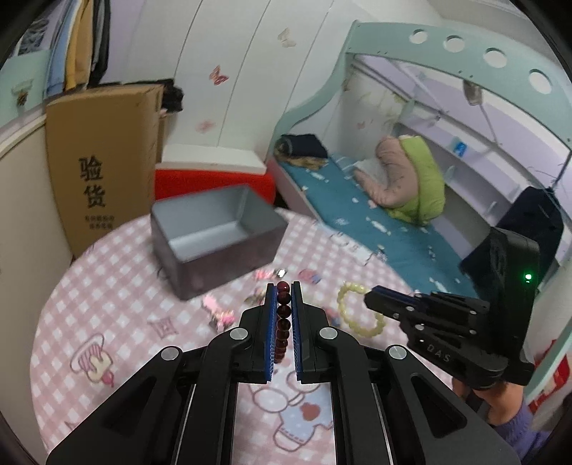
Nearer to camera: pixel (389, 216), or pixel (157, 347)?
pixel (157, 347)
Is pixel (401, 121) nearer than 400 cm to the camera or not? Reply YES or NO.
YES
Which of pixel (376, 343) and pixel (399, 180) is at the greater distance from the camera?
pixel (399, 180)
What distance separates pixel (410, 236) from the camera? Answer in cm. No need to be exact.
roughly 125 cm
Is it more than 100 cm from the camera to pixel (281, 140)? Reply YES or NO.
YES
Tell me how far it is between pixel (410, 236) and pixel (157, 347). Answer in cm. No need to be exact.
roughly 144 cm
